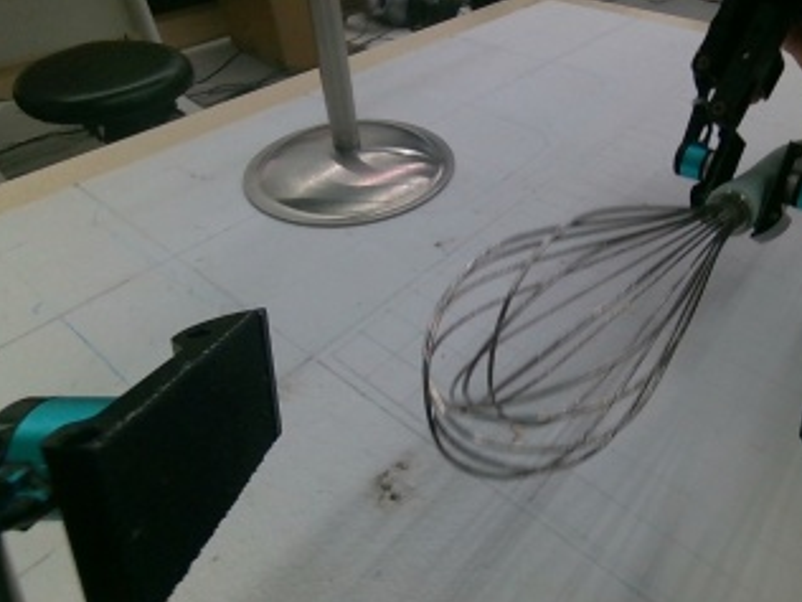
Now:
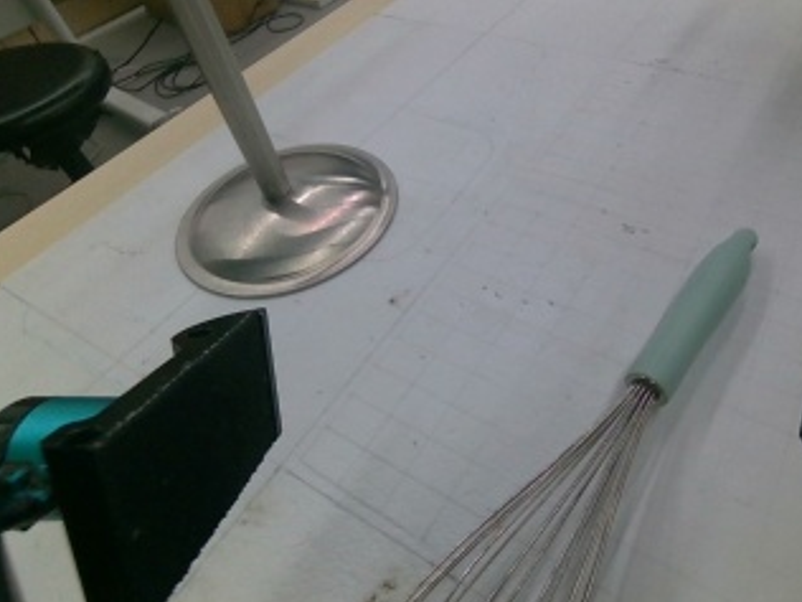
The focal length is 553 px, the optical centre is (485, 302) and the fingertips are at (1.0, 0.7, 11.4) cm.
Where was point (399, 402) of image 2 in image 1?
[433, 322]
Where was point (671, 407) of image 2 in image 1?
[690, 348]
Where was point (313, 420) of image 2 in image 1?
[350, 324]
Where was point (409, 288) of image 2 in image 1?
[455, 237]
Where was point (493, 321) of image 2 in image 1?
[530, 272]
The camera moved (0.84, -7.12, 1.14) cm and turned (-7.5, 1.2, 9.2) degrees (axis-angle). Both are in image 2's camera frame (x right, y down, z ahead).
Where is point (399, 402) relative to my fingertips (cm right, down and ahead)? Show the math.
Same point in image 1: (433, 322)
Lens distortion: small
With the camera's turn undone = (433, 322) rotated by (7.5, -1.2, -9.2) degrees = (419, 259)
Parallax in y = 259 - 402 = -143 px
Pixels from centre = 259 - 302 = -43 px
Depth = (focal length × move down - pixels from centre × move ahead) / parallax = (553 × (-7.12) - (-43) × 1.14) / (-143) = (-3937.36 - (-49.02)) / (-143) = -3888.34 / (-143) = 27.2 cm
Right of the camera = (x - centre x) × depth / focal length = (399 - 485) × 27.2 / 553 = -4.2 cm
Down from the camera = (y - centre y) × depth / focal length = (402 - 302) × 27.2 / 553 = 4.9 cm
Offset = (right, down, depth) - fingertips = (-4.2, 4.9, 27.2) - (1.0, 0.7, 11.4) = (-5.2, 4.2, 15.8) cm
Would the fingertips close on that exact spot? no
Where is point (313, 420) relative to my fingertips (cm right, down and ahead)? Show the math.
Same point in image 1: (350, 324)
Lens distortion: small
With the camera's turn undone = (350, 324) rotated by (7.5, -1.2, -9.2) degrees = (337, 274)
Parallax in y = 274 - 420 = -146 px
Pixels from centre = 274 - 302 = -28 px
Depth = (focal length × move down - pixels from centre × move ahead) / parallax = (553 × (-7.12) - (-28) × 1.14) / (-146) = (-3937.36 - (-31.92)) / (-146) = -3905.44 / (-146) = 26.7 cm
Right of the camera = (x - centre x) × depth / focal length = (313 - 485) × 26.7 / 553 = -8.3 cm
Down from the camera = (y - centre y) × depth / focal length = (420 - 302) × 26.7 / 553 = 5.7 cm
Offset = (right, down, depth) - fingertips = (-8.3, 5.7, 26.7) - (1.0, 0.7, 11.4) = (-9.3, 5.0, 15.3) cm
Would the fingertips close on that exact spot? no
